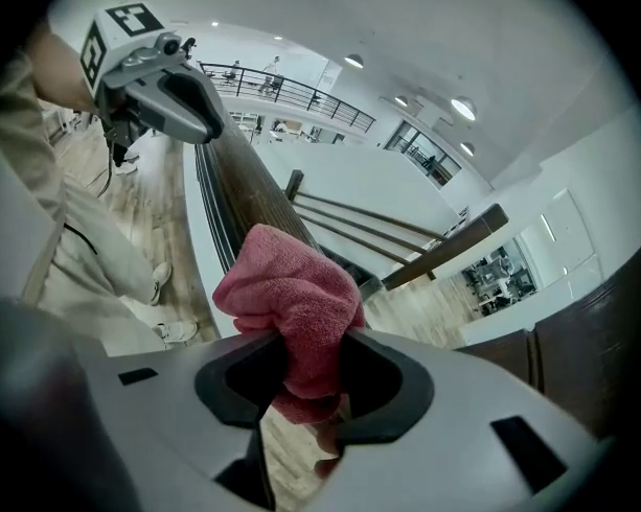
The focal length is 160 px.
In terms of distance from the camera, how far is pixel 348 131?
6.238 m

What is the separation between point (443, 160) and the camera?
17.188 feet

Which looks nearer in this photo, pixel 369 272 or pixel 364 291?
pixel 364 291

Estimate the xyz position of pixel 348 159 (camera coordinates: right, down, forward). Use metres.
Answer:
(0.353, -1.174, 1.743)

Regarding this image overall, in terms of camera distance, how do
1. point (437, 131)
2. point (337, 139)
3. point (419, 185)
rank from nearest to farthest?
point (419, 185), point (437, 131), point (337, 139)

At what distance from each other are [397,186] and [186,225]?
198.5 centimetres

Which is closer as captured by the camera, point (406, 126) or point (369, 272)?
point (369, 272)

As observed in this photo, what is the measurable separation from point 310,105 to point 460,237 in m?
6.819

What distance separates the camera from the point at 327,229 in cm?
228.6

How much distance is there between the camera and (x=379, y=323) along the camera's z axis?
4.808 feet

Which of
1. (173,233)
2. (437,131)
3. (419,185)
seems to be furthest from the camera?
(437,131)

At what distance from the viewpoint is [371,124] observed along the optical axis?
6696mm

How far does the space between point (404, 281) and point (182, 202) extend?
7.590ft

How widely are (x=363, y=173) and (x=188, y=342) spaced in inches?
85.45

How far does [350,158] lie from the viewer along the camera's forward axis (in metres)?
1.716

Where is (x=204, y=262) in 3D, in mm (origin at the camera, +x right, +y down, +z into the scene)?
(-798, 52, 948)

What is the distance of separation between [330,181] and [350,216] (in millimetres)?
584

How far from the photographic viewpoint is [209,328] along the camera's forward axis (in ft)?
2.783

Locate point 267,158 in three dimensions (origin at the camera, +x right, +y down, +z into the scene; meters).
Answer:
(-1.209, -2.241, 3.175)

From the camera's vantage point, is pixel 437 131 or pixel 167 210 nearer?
pixel 167 210

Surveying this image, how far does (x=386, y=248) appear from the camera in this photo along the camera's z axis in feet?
5.537

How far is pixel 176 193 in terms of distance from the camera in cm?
116.0

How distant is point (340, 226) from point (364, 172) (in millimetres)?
742
